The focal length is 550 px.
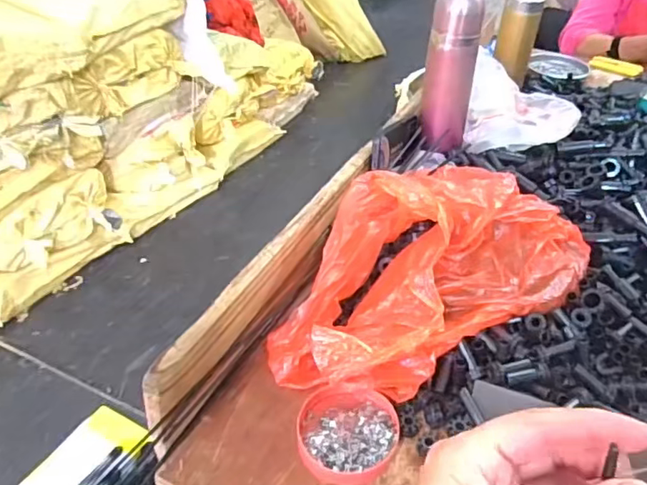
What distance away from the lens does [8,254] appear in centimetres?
149.5

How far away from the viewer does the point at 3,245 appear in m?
1.481

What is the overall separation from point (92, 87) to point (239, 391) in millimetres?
1309

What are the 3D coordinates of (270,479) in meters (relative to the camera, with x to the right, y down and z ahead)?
(-0.040, 0.181, 0.436)

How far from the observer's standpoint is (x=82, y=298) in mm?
1710

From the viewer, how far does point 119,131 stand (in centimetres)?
169.0

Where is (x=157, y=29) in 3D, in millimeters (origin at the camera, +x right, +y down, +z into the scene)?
(-502, -650, 1662)

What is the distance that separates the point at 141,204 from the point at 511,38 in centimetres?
135.4

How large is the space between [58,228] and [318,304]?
4.358 ft

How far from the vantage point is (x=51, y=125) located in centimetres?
145.3

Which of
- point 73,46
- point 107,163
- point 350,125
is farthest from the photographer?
point 350,125

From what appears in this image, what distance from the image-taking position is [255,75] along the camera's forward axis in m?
2.244

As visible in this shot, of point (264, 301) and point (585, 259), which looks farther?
point (585, 259)

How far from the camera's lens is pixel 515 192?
0.554m

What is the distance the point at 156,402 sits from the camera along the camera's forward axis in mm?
416

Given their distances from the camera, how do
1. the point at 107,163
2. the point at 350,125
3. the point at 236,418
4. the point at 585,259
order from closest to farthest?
the point at 236,418 → the point at 585,259 → the point at 107,163 → the point at 350,125

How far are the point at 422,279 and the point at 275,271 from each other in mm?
139

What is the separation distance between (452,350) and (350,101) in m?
2.548

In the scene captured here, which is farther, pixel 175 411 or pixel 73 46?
pixel 73 46

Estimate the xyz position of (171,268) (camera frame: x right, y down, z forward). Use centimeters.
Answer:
(-50.5, 8.4, 188.3)

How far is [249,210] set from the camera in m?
2.100

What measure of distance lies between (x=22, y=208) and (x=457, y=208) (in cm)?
132.4

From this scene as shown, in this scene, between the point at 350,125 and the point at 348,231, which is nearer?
the point at 348,231
